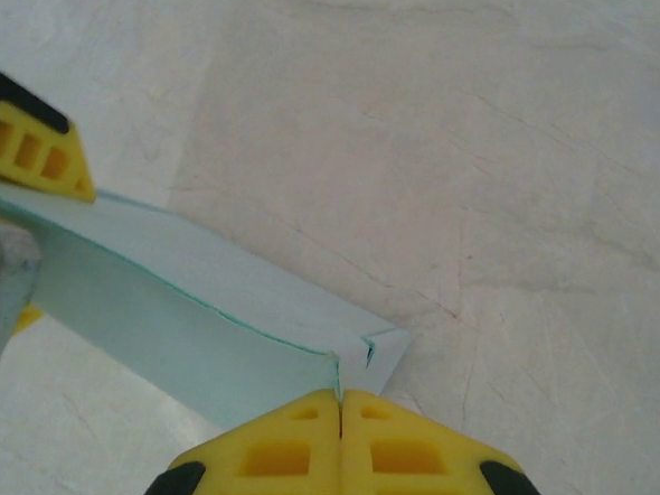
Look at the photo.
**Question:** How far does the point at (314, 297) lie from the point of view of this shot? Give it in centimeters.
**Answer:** 23.3

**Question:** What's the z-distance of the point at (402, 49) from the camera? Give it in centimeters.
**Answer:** 26.9

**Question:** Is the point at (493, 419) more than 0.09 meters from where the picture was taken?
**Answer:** Yes

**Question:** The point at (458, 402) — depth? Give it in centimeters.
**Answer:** 21.2

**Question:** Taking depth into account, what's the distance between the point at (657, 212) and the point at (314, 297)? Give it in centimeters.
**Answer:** 17.9

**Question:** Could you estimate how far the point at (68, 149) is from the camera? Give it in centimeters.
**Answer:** 15.2

